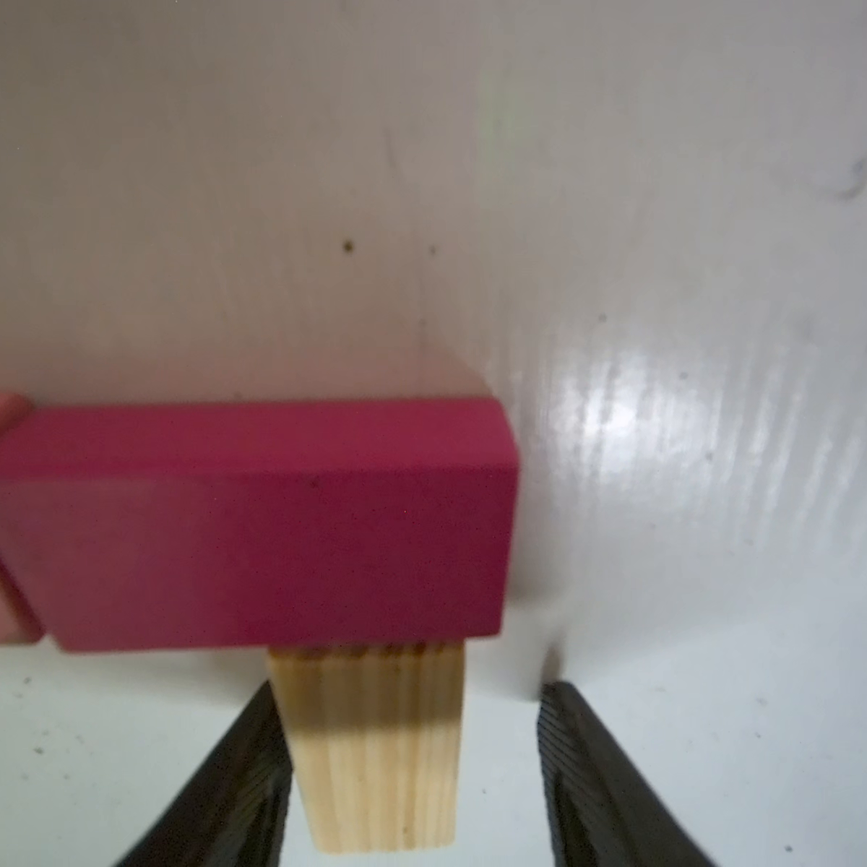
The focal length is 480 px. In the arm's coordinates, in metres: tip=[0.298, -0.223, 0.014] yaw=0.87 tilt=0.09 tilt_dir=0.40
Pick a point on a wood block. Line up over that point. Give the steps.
Wood block: pixel (367, 702)
Spot straight below the gripper: (421, 706)
Error right in the picture ≈ -0.009 m
Error up in the picture ≈ 0.021 m
Picture right, in the arm's axes = (cos(yaw), sin(yaw)) = (cos(0.87), sin(0.87)) = (0.645, 0.764)
Picture up, in the arm's axes = (-sin(yaw), cos(yaw)) = (-0.764, 0.645)
Move = error right · picture right + error up · picture up = -0.009 · (0.645, 0.764) + 0.021 · (-0.764, 0.645) = (-0.022, 0.007) m
Target = tip + move = (0.298, -0.223) + (-0.022, 0.007) = (0.276, -0.216) m
Length of the move = √((-0.022)² + 0.007²) = 0.023 m
Lined up before the move (within 0.02 m)? 0.023 ≥ 0.02, so no
